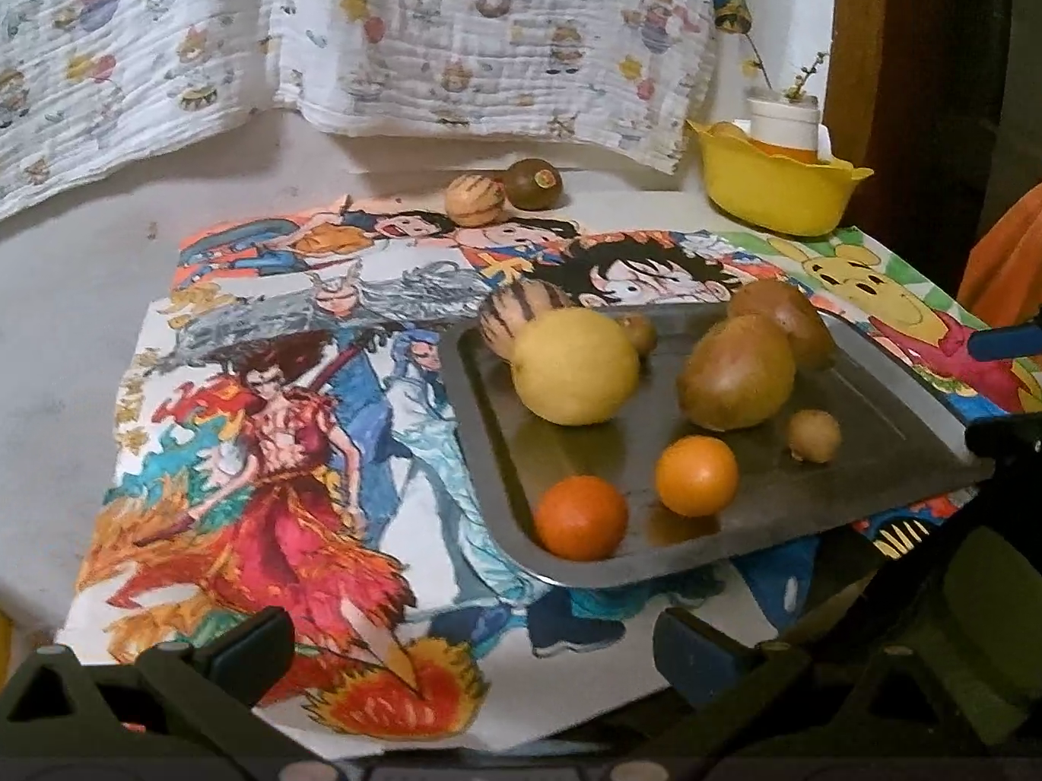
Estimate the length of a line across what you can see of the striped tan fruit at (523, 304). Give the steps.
Actual span ≈ 4.7 cm
Edge pixels: (485, 340), (549, 282)
Span in pixels = √((549 − 485)² + (340 − 282)²) = 86 px
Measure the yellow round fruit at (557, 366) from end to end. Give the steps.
Actual span ≈ 6.1 cm
Edge pixels: (511, 366), (640, 366)
Span in pixels = 640 − 511 = 129 px
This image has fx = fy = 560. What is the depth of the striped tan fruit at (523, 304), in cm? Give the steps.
Distance from the camera = focal length × actual span ÷ span in pixels = 560 × 4.7 ÷ 86 = 30.6 cm
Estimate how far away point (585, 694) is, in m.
0.169
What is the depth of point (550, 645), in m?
0.182
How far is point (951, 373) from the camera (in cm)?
32.2
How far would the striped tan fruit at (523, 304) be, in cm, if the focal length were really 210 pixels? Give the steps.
Distance from the camera = focal length × actual span ÷ span in pixels = 210 × 4.7 ÷ 86 = 11.5 cm
